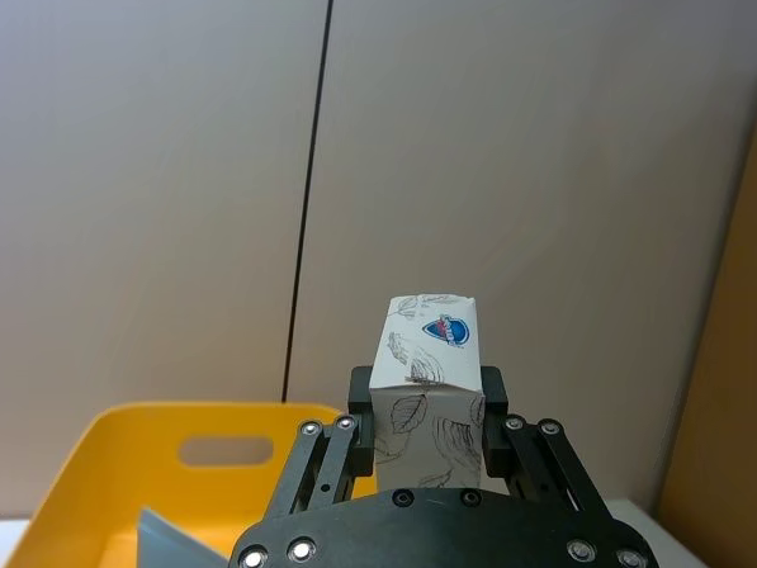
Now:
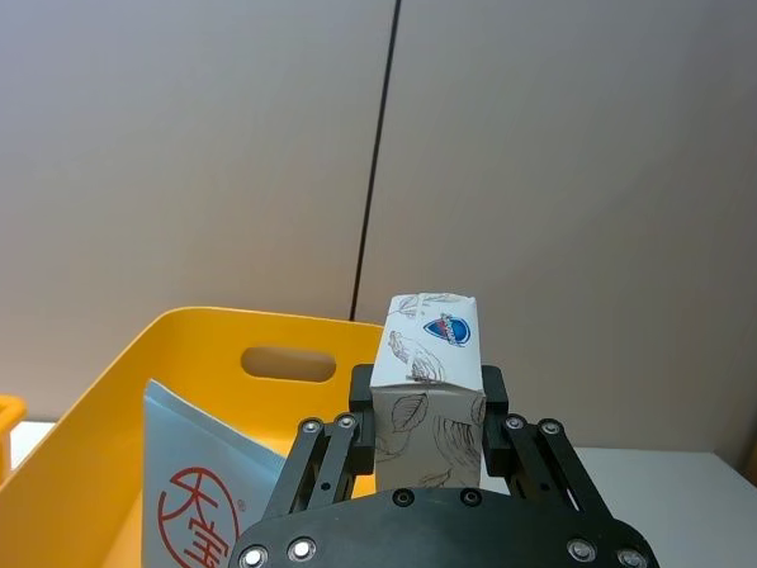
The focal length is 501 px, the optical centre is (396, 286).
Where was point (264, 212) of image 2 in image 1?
[197, 312]
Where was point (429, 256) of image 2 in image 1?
[353, 341]
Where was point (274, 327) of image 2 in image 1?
[210, 418]
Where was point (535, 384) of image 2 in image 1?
hidden
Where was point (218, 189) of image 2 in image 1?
[153, 294]
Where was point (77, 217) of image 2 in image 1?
[14, 328]
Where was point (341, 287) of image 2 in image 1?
[273, 374]
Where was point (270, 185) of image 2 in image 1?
[202, 287]
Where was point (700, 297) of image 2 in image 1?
[598, 358]
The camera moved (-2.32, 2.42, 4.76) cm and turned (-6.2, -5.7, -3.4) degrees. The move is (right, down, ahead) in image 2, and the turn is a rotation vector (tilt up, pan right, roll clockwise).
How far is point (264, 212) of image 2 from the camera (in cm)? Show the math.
In image 1: (197, 312)
Lens distortion: small
Without the rotation = (197, 312) rotated by (6.2, 5.7, 3.4) degrees = (253, 248)
Parallax in y = 248 − 212 = 36 px
Pixels from centre = 248 − 286 = -38 px
Depth = (focal length × move down − pixels from centre × move ahead) ÷ parallax = (501 × 2.42 − (-38) × 4.76) ÷ 36 = (1212.42 − (-180.88)) ÷ 36 = 1393.3 ÷ 36 = 38.7 cm
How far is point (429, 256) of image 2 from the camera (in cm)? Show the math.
In image 1: (353, 341)
Lens distortion: small
Without the rotation = (353, 341) rotated by (6.2, 5.7, 3.4) degrees = (402, 285)
Parallax in y = 285 − 256 = 29 px
Pixels from centre = 285 − 286 = -1 px
Depth = (focal length × move down − pixels from centre × move ahead) ÷ parallax = (501 × 2.42 − (-1) × 4.76) ÷ 29 = (1212.42 − (-4.76)) ÷ 29 = 1217.18 ÷ 29 = 42.0 cm
